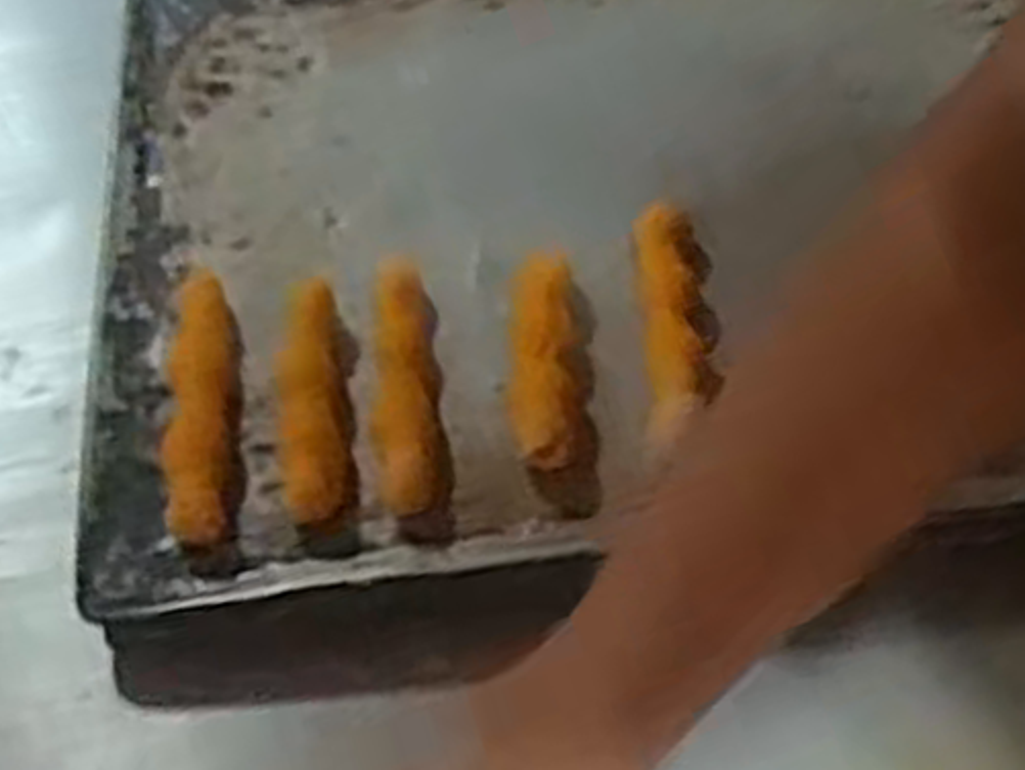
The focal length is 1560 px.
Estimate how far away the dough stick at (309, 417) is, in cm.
58.0
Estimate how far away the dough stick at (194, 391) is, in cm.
58.4
